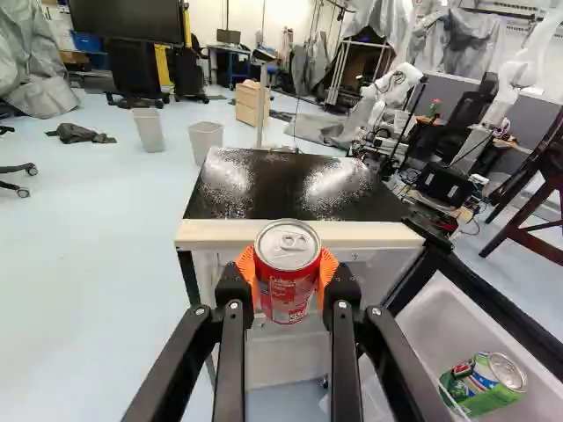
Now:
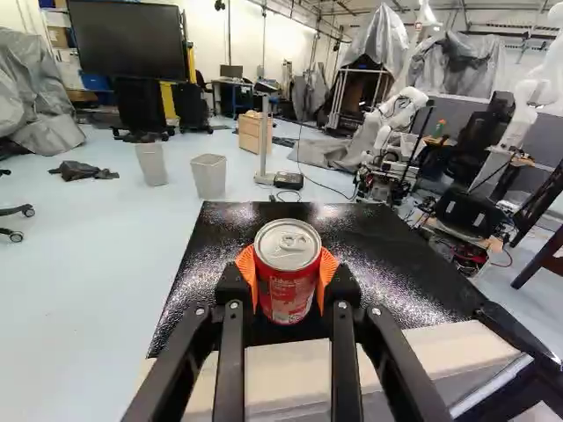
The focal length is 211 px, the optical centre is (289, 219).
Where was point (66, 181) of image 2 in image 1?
[64, 143]
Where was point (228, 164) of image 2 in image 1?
[224, 135]
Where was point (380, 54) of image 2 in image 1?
[384, 28]
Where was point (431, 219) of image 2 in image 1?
[412, 191]
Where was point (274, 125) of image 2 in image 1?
[272, 97]
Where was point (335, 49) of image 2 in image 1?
[339, 18]
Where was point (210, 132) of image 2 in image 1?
[206, 101]
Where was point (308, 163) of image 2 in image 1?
[304, 138]
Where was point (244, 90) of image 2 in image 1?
[241, 57]
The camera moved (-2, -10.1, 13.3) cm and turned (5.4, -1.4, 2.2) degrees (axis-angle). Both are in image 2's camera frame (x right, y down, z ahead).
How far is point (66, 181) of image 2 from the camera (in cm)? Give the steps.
Same point in image 1: (64, 143)
Lens distortion: too large to triangulate
Estimated depth ≈ 213.6 cm
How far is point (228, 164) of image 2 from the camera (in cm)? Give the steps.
Same point in image 1: (224, 135)
Lens distortion: small
Corrected for the turn = (224, 135) rotated by (-5.4, 1.4, -2.2) degrees = (229, 160)
Disparity in y = 160 - 164 = -4 px, too small to triangulate
Estimated depth ≈ 307.5 cm
